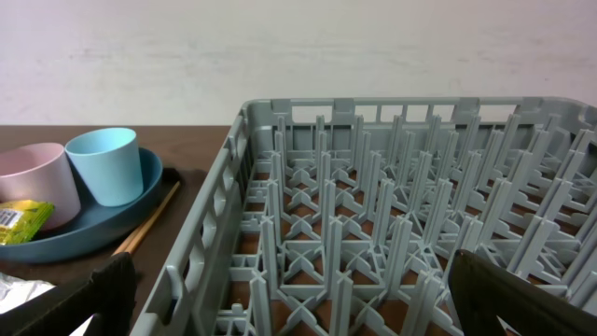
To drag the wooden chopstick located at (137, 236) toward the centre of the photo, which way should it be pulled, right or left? right
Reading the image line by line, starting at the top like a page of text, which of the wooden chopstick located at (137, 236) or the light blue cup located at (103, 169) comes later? the wooden chopstick
